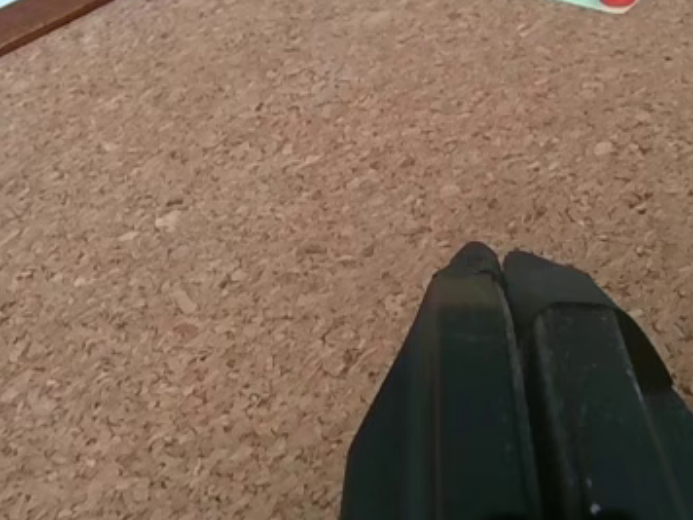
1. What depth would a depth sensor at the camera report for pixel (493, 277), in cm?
9.2
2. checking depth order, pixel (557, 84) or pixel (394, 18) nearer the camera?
pixel (557, 84)
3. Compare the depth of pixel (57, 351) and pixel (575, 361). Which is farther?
pixel (57, 351)
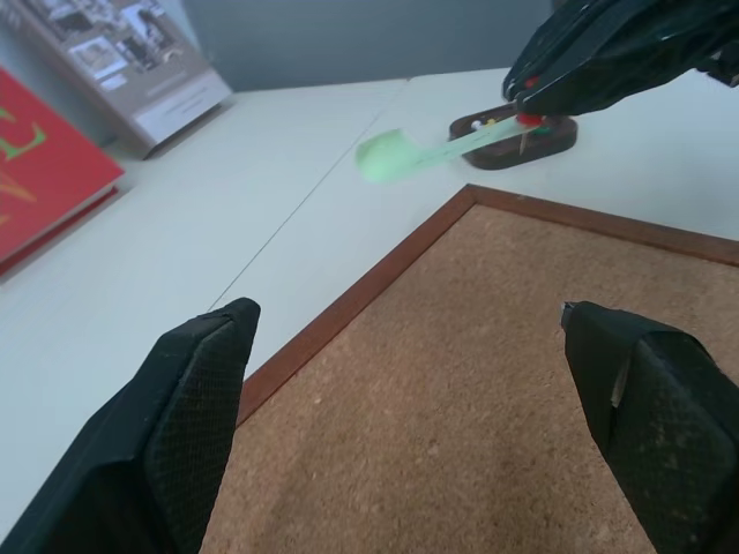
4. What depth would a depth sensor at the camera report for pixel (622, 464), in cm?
7.7
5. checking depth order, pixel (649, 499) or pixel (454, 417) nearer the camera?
pixel (649, 499)
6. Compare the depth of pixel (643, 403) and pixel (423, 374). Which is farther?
pixel (423, 374)
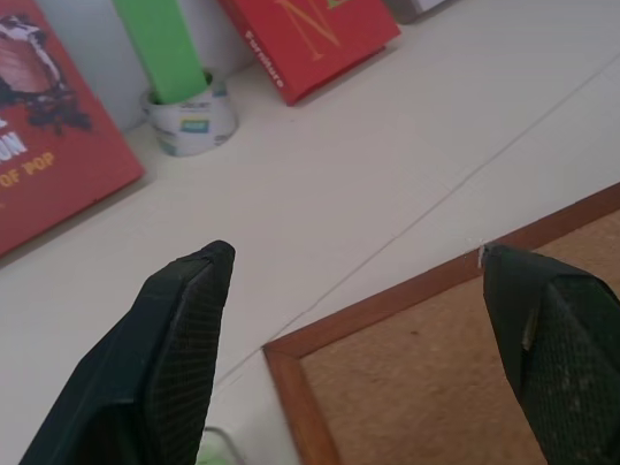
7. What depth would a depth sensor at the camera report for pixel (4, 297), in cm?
37.5
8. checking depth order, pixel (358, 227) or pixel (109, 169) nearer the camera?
pixel (358, 227)
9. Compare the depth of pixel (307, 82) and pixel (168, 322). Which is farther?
pixel (307, 82)
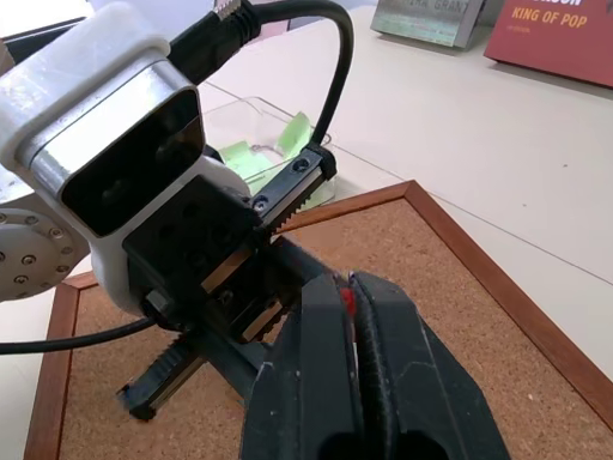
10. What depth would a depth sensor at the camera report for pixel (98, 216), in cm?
11.8
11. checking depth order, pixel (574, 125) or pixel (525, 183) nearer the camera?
pixel (525, 183)
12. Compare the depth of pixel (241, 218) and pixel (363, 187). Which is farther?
pixel (363, 187)
